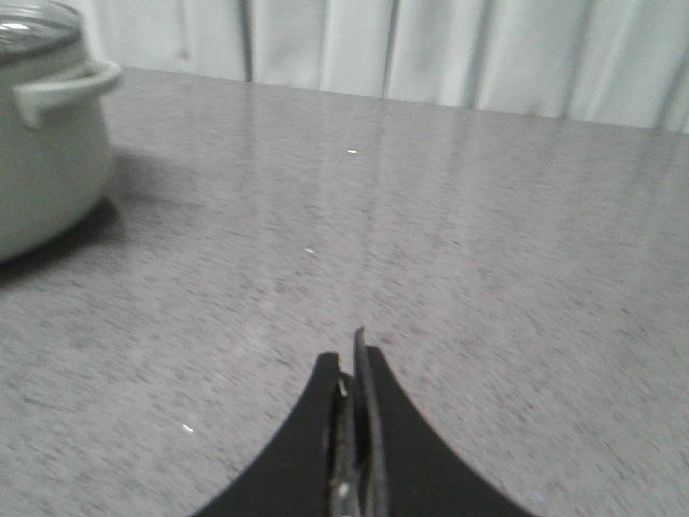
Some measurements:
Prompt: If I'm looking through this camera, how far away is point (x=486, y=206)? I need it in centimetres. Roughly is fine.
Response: It's about 48 centimetres away.

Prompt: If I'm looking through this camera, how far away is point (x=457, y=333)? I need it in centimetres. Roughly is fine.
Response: It's about 33 centimetres away.

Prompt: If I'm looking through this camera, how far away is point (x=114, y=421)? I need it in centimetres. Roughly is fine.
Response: It's about 26 centimetres away.

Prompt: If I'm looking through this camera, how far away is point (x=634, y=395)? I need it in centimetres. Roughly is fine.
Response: It's about 30 centimetres away.

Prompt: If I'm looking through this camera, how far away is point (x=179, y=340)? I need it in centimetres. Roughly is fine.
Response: It's about 31 centimetres away.

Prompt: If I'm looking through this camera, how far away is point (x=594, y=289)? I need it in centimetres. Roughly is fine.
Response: It's about 38 centimetres away.

